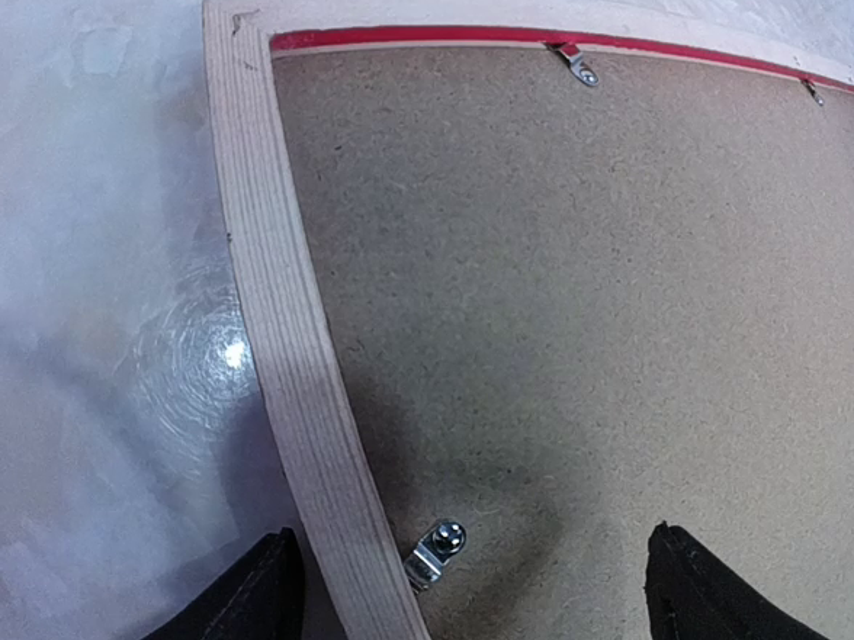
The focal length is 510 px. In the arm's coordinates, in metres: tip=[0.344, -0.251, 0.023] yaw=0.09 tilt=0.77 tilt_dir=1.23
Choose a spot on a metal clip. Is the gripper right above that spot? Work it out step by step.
Metal clip: pixel (436, 553)
Going straight down, the gripper lands at: (462, 554)
Offset right in the picture ~ -0.005 m
Offset up in the picture ~ 0.001 m
Picture right, in the arm's axes = (cos(yaw), sin(yaw)) = (cos(0.09), sin(0.09)) = (0.996, 0.090)
Picture up, in the arm's axes = (-sin(yaw), cos(yaw)) = (-0.090, 0.996)
Move = offset right * picture right + offset up * picture up = -0.005 * (0.996, 0.090) + 0.001 * (-0.090, 0.996) = (-0.005, 0.001) m
New position = tip + move = (0.344, -0.251) + (-0.005, 0.001) = (0.339, -0.250) m
Length of the move = sqrt((-0.005)**2 + 0.001**2) = 0.005 m
Lined up (within 0.02 m)? 0.005 < 0.02, so yes
